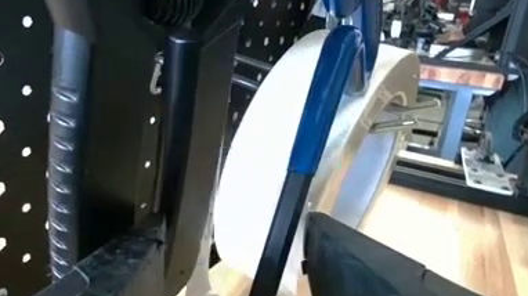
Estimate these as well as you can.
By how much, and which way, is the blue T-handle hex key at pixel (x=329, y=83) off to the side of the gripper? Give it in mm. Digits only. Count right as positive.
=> +17
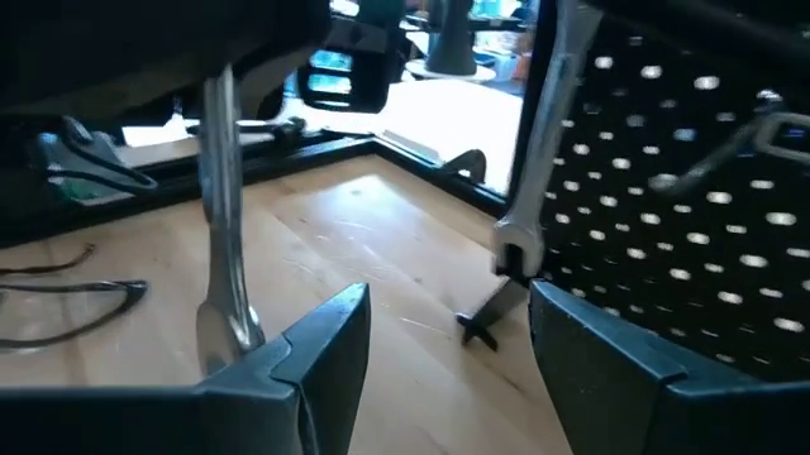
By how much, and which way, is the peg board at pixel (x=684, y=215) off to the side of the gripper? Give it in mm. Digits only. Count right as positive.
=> +137
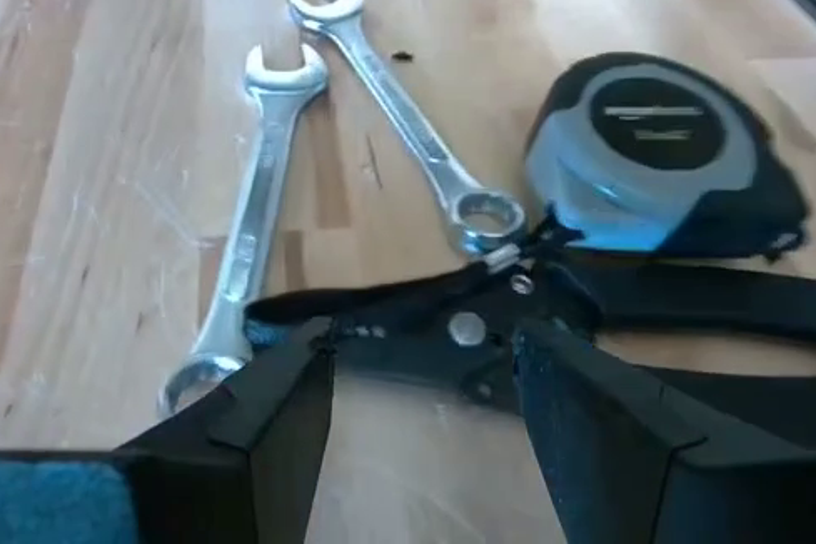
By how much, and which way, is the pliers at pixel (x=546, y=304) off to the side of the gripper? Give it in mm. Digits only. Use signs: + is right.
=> +31
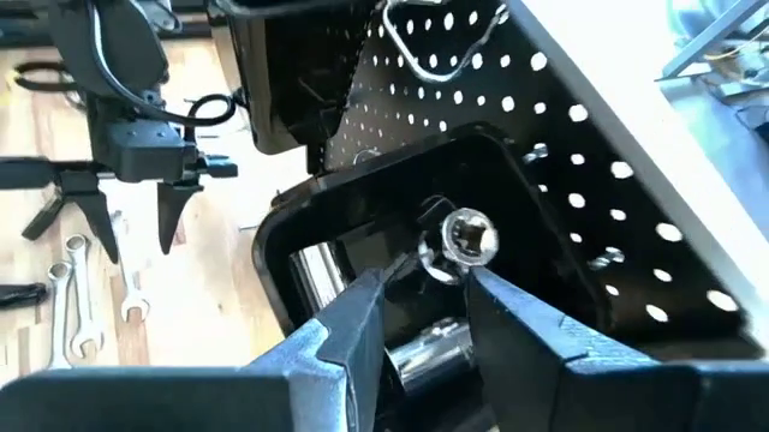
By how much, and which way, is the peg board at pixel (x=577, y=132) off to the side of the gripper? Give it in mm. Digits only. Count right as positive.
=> +54
